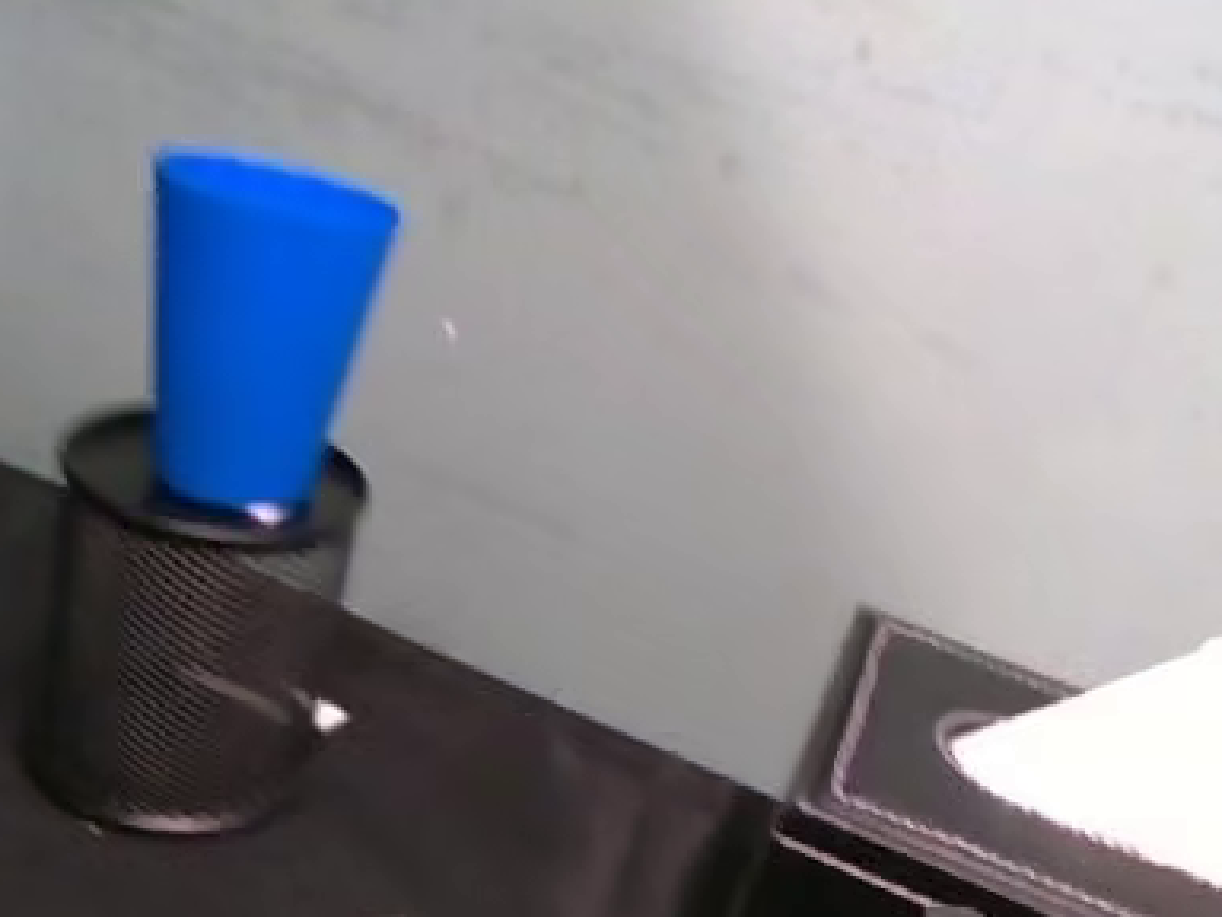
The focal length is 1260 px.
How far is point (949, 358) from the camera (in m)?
0.641
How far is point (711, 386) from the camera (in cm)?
69.0
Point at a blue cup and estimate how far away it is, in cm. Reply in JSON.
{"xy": [268, 253], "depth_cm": 29.5}
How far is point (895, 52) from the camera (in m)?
0.606
